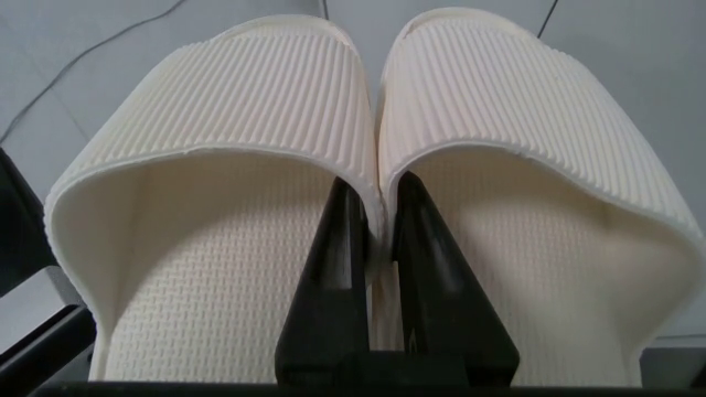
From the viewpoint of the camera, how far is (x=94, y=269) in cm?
11.8

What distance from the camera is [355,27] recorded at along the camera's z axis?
1.602 ft

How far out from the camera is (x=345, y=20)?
0.500 meters

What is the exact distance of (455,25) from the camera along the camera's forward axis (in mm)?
154

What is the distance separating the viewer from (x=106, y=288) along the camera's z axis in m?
0.116

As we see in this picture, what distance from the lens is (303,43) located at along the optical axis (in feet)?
0.488

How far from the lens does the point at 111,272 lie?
0.388 feet

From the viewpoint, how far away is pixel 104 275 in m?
0.118

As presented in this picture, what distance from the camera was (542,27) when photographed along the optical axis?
0.298 metres
